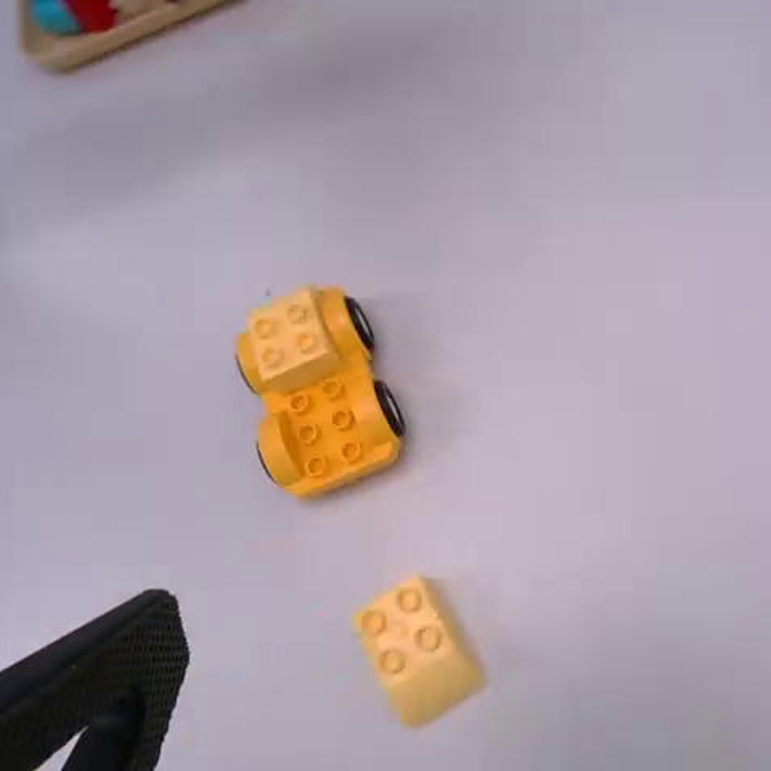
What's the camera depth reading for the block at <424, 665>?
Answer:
That's 231 mm.
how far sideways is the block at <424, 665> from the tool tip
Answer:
21 mm to the left, approximately.
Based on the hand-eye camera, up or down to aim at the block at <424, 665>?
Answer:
The gripper should go down.
